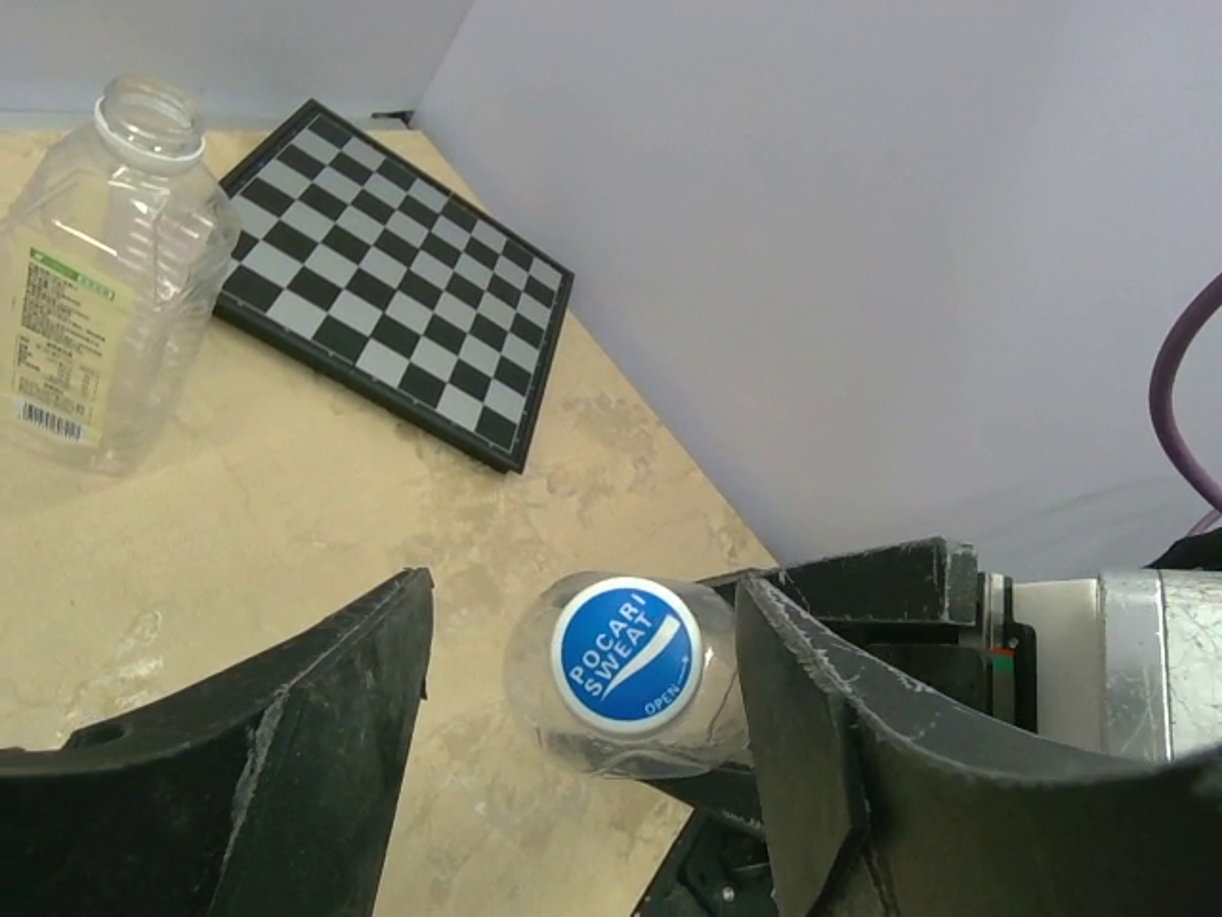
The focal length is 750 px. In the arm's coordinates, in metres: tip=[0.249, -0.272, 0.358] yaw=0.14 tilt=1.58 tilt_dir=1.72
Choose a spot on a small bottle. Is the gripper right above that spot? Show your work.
Small bottle: at (621, 677)
Spot straight below the gripper: (200, 914)
Error right in the image: about 0.020 m
Error up in the image: about -0.007 m, ignoring height (the point only appears above the landing spot because of the viewpoint)
Image right, in the arm's axes = (cos(yaw), sin(yaw)) = (cos(0.14), sin(0.14)) = (0.990, 0.140)
Image up, in the arm's axes = (-sin(yaw), cos(yaw)) = (-0.140, 0.990)
Move = error right * image right + error up * image up = 0.020 * (0.990, 0.140) + (-0.007) * (-0.140, 0.990) = (0.021, -0.004) m
New position = tip + move = (0.249, -0.272) + (0.021, -0.004) = (0.270, -0.276) m
Distance to move = sqrt(0.021^2 + (-0.004)^2) = 0.021 m
Lined up (within 0.02 m)? 0.021 >= 0.02, so no
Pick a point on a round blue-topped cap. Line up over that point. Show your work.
Round blue-topped cap: at (625, 639)
Spot straight below the gripper: (200, 914)
Error right in the image: about 0.019 m
Error up in the image: about 0.000 m
Image right, in the arm's axes = (cos(yaw), sin(yaw)) = (cos(0.14), sin(0.14)) = (0.990, 0.140)
Image up, in the arm's axes = (-sin(yaw), cos(yaw)) = (-0.140, 0.990)
Move = error right * image right + error up * image up = 0.019 * (0.990, 0.140) + 0.000 * (-0.140, 0.990) = (0.019, 0.003) m
New position = tip + move = (0.249, -0.272) + (0.019, 0.003) = (0.268, -0.269) m
Distance to move = sqrt(0.019^2 + 0.003^2) = 0.019 m
Already lined up (within 0.02 m)? 0.019 < 0.02, so yes
